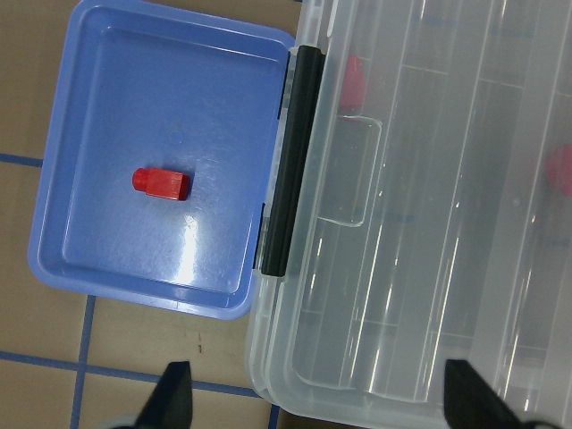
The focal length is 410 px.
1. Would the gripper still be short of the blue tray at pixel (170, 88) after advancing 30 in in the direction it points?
nope
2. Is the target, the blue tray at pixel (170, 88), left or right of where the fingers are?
left
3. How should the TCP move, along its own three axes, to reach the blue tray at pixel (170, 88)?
6.0 in left, then 6.8 in up, then 13.6 in forward
